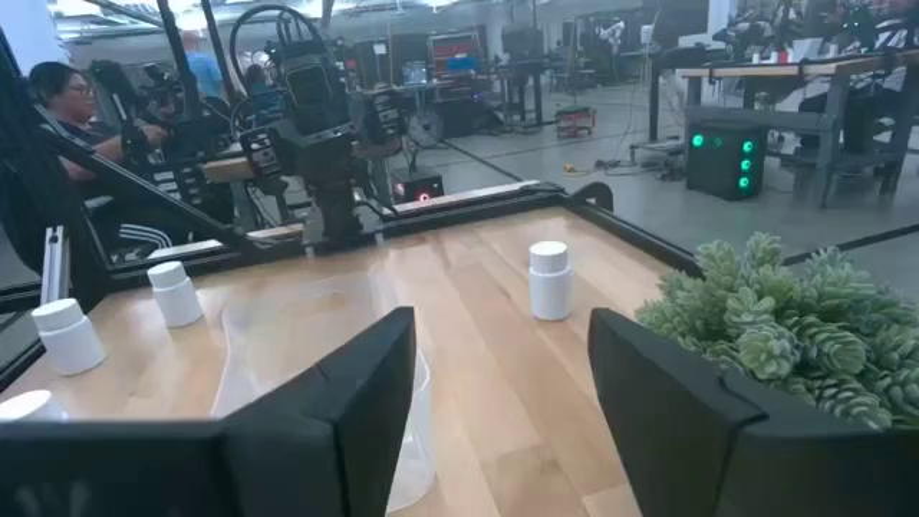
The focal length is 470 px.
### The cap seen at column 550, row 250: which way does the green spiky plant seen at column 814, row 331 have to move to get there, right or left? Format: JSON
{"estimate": "left"}

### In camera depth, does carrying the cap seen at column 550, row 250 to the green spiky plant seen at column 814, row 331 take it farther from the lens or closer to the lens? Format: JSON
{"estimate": "closer"}

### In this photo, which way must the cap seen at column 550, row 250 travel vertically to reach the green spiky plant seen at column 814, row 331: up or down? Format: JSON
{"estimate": "down"}

